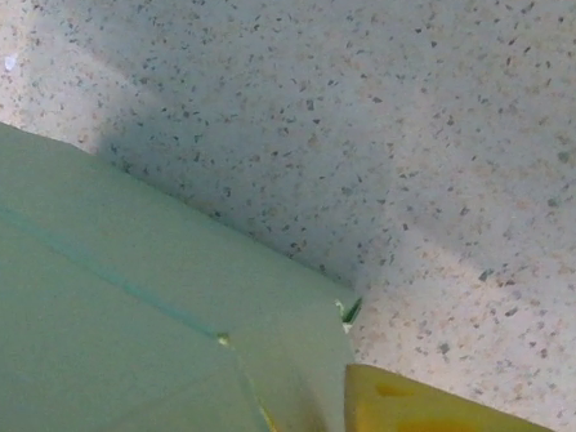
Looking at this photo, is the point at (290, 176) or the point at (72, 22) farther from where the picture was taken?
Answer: point at (72, 22)
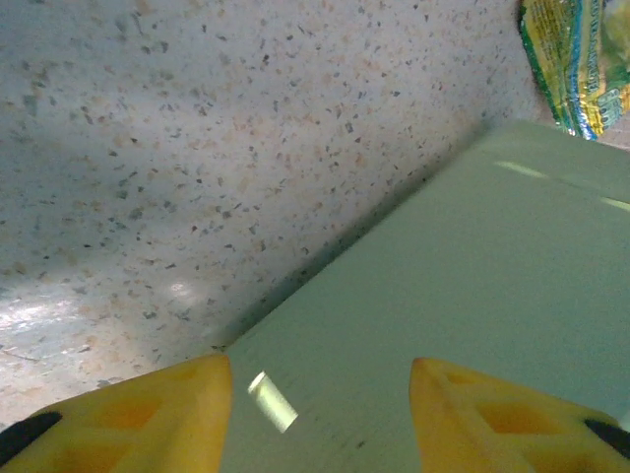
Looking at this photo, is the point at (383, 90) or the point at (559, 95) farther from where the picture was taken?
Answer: point at (559, 95)
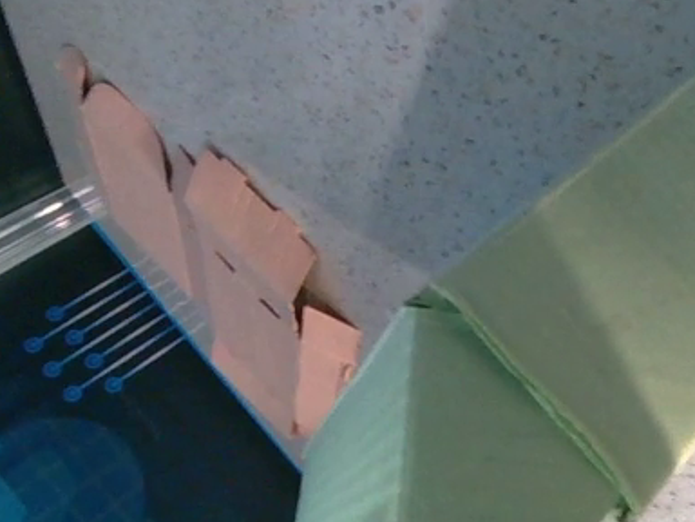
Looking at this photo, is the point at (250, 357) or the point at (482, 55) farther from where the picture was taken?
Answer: point at (250, 357)
